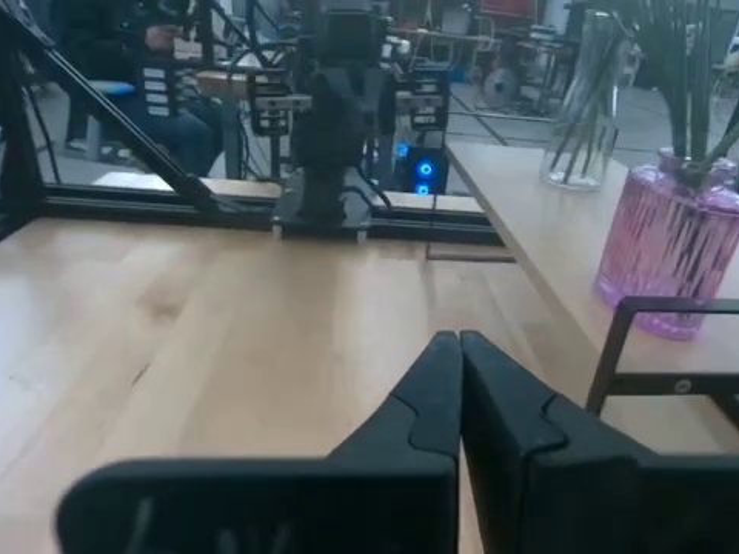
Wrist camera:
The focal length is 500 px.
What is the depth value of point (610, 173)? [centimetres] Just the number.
48.4
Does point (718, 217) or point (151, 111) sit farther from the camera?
point (151, 111)
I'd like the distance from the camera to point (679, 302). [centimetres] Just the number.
19.0
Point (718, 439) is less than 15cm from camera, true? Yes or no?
no
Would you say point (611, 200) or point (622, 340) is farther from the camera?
point (611, 200)
